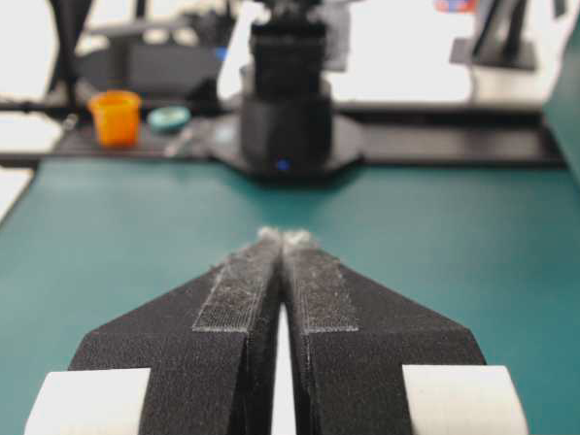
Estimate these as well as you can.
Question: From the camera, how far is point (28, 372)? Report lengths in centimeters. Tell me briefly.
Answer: Point (28, 372) is at a depth of 51.9 cm.

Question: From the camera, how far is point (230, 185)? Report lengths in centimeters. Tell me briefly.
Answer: Point (230, 185) is at a depth of 80.3 cm.

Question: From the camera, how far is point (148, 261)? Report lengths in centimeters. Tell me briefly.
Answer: Point (148, 261) is at a depth of 65.8 cm.

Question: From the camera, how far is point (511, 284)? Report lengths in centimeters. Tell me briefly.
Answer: Point (511, 284) is at a depth of 62.9 cm.

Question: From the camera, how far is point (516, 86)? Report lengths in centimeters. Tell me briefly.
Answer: Point (516, 86) is at a depth of 109.4 cm.

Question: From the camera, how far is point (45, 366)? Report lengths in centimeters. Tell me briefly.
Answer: Point (45, 366) is at a depth of 52.5 cm.

